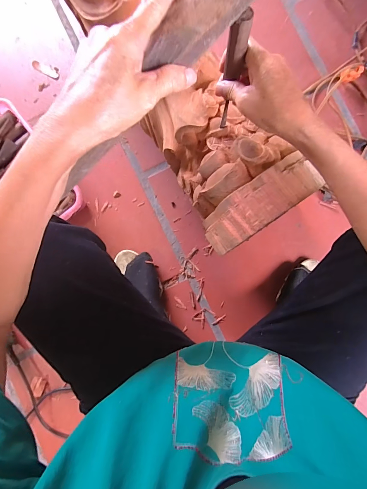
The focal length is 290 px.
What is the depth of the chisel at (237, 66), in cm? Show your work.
Edge pixels: (243, 11), (223, 127)
True size ≈ 14.6 cm
Apparent size = √((243 − 223)² + (127 − 11)²) = 118 px
Distance from the camera = focal length × true size ÷ apparent size = 290 × 14.6 ÷ 118 = 35.9 cm
